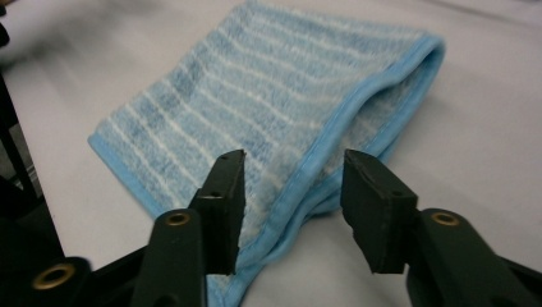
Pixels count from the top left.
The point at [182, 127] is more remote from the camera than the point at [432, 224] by ten centimetres.
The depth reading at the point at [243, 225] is twelve centimetres.
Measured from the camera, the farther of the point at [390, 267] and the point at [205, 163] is the point at [205, 163].
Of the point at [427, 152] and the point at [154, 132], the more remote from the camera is the point at [154, 132].
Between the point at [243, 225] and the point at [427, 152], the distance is ten centimetres.
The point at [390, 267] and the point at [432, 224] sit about two centimetres from each other.
